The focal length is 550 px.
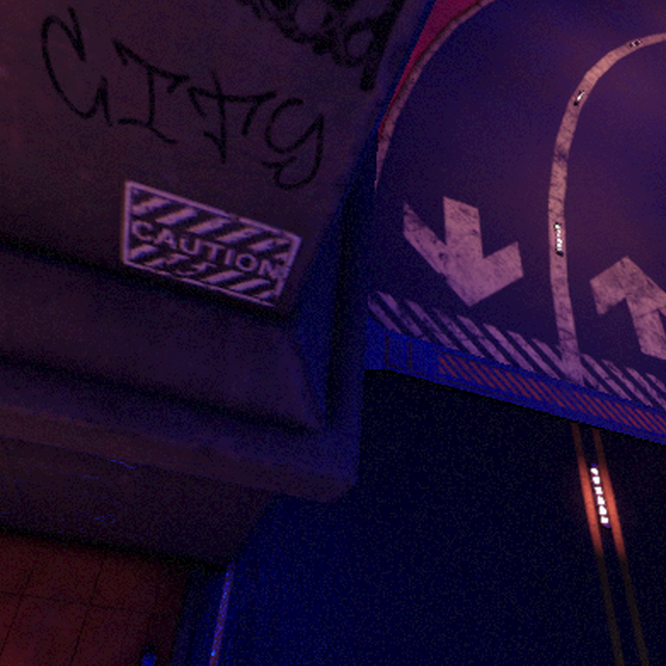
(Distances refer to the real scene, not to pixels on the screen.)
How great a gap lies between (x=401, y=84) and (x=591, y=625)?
1365 cm

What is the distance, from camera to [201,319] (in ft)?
11.0

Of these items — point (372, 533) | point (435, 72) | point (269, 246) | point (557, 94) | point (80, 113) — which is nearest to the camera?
point (80, 113)

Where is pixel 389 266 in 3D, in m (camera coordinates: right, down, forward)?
(1.14, -1.30, 11.27)

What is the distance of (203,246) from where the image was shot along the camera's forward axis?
9.83ft

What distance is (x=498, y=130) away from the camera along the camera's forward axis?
16.2 meters

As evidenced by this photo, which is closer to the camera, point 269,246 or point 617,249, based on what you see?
point 269,246

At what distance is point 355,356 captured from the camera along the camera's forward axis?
4.16 metres

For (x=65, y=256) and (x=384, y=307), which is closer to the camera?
(x=65, y=256)

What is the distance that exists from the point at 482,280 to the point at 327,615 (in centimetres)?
781

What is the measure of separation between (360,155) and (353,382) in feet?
6.23

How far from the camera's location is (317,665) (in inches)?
255

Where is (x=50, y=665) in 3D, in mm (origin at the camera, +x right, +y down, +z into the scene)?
(-3005, 3541, 5492)

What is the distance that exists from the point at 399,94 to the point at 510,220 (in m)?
4.80

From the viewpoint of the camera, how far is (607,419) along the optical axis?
35.0 feet

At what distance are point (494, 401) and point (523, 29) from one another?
17.3m

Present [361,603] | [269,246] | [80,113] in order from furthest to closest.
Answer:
1. [361,603]
2. [269,246]
3. [80,113]

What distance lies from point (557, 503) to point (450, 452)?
211 centimetres

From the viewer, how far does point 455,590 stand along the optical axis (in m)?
7.65

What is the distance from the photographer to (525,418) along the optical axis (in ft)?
33.0

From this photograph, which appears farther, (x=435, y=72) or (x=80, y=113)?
(x=435, y=72)

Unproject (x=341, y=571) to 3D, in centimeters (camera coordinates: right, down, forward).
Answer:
(12, 332, 727)

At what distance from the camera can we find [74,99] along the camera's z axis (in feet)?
7.89
